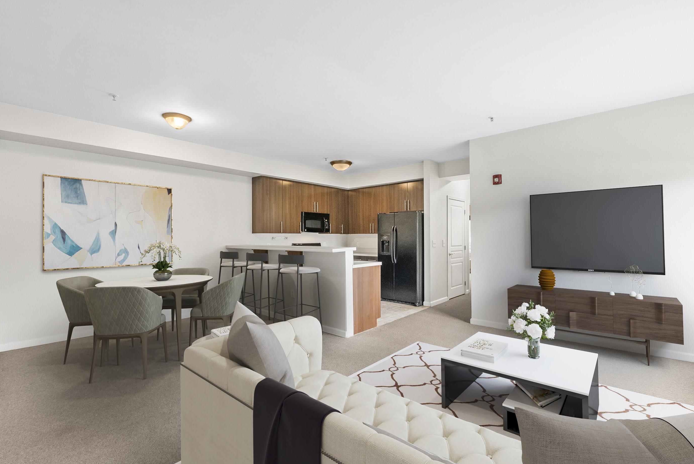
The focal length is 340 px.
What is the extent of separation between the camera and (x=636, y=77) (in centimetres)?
280

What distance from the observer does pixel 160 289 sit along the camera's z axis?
3.34m

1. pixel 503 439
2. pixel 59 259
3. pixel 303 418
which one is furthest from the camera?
pixel 59 259

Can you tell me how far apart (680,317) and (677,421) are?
3.29 meters

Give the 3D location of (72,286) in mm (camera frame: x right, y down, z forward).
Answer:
(-2805, 563, 3535)

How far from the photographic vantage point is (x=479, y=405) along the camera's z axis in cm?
242

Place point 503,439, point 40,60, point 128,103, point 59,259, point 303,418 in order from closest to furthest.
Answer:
1. point 303,418
2. point 503,439
3. point 40,60
4. point 128,103
5. point 59,259

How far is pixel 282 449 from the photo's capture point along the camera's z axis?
3.49 ft

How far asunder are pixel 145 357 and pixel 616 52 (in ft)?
14.6

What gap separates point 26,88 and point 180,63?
1.66 meters

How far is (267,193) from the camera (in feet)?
19.5

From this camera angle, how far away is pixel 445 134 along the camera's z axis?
174 inches

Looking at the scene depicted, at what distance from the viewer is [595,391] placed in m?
2.19

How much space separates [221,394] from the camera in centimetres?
138

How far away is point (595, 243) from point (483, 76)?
2259 millimetres

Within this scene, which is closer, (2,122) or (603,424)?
(603,424)

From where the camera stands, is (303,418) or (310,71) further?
(310,71)

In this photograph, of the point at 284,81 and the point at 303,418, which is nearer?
the point at 303,418

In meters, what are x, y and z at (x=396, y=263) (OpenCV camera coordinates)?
(0.91, 0.57, 6.09)

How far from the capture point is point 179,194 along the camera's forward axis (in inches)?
201

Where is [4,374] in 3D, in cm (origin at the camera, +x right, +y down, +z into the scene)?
(-306, 128, 311)

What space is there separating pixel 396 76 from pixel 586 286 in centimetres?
312

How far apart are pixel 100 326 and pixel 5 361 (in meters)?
1.50
